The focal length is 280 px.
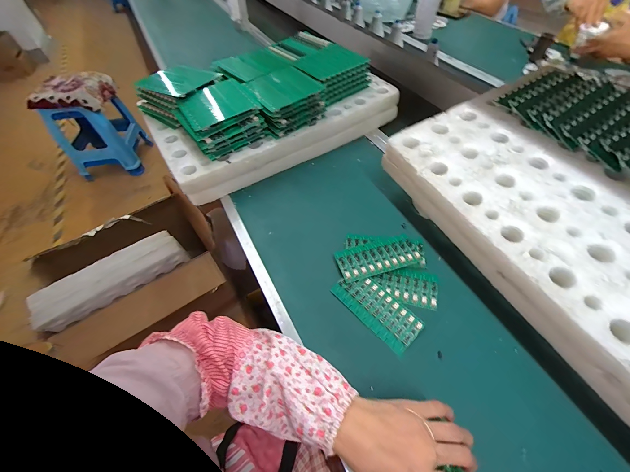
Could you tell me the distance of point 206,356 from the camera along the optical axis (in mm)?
312

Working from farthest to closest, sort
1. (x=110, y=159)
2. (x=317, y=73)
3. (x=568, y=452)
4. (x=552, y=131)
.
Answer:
(x=110, y=159)
(x=317, y=73)
(x=552, y=131)
(x=568, y=452)

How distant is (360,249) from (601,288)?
0.297 m

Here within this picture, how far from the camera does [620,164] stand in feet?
1.217

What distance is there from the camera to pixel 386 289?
44.7 centimetres

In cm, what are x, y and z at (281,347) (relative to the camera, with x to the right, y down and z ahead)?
(-4.0, 13.1, 32.3)

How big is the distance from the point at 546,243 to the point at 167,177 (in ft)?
3.404

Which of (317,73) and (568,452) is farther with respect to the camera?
(317,73)

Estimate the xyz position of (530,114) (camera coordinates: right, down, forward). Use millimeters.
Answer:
(345, -195, 441)

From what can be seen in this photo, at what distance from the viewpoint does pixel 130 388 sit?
242mm

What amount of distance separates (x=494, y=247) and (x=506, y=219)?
0.166ft

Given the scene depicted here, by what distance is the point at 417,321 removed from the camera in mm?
409

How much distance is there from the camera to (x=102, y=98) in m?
1.667

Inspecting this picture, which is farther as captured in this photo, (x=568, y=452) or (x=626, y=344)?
(x=568, y=452)

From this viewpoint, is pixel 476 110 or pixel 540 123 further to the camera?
pixel 476 110

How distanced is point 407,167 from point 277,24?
1226 mm

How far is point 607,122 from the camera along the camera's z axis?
40.3 cm

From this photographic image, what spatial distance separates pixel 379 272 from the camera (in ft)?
1.473

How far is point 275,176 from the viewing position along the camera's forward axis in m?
0.624

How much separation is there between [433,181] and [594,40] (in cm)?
92.0

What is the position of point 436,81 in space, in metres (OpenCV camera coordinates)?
(0.401, -0.508, 0.906)

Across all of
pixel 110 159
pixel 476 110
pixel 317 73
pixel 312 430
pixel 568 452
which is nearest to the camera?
pixel 312 430

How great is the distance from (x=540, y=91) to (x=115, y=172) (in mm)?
2220
